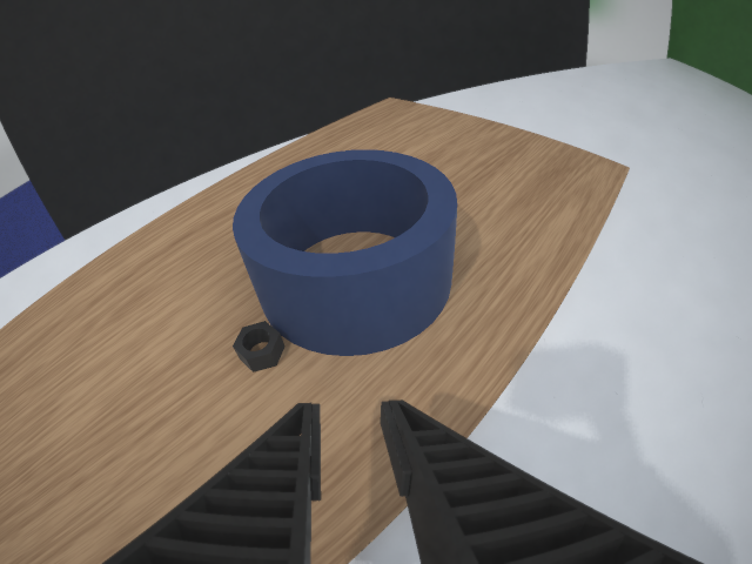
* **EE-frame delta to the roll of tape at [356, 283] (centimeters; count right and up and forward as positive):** 0.5, 2.8, 4.1
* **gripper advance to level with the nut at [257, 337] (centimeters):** 7.8
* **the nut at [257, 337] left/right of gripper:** left
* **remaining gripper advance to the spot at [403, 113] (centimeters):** 29.5
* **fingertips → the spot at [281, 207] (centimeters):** 12.4
